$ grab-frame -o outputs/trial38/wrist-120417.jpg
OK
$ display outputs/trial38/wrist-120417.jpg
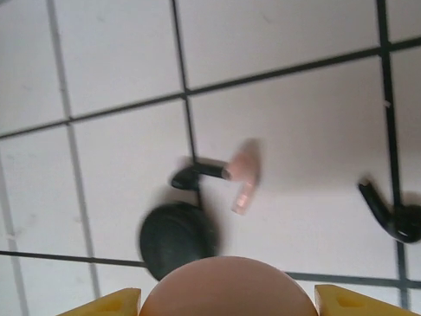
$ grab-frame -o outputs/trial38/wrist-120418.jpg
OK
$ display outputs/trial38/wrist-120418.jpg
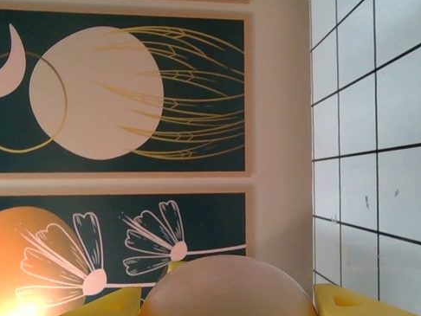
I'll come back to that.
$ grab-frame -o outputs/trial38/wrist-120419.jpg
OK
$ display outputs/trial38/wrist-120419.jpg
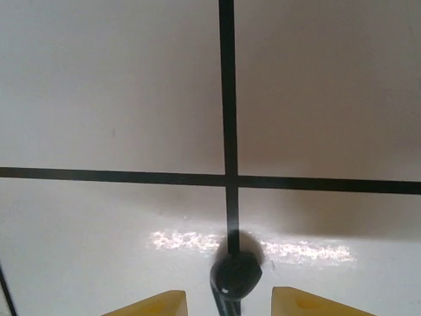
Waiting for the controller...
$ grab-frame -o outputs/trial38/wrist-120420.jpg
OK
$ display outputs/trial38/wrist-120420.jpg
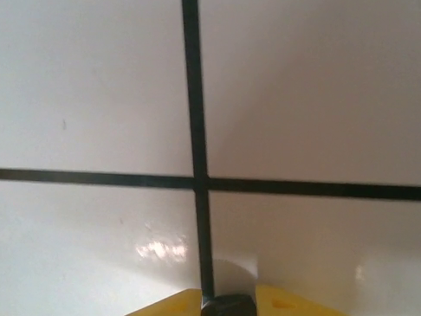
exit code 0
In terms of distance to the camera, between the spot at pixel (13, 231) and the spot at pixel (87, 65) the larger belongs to the spot at pixel (13, 231).
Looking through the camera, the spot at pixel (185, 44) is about 78 mm away.
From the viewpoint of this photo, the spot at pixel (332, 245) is 84 mm away.
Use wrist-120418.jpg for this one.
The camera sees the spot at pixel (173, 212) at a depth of 671 mm.
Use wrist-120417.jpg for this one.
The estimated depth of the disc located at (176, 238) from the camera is 181 mm.
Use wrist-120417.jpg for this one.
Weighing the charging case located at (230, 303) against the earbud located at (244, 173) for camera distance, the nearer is the charging case.
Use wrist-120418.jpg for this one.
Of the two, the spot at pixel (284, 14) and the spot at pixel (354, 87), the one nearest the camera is the spot at pixel (354, 87).
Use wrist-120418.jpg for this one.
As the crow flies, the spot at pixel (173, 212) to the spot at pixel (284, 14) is 463 mm.
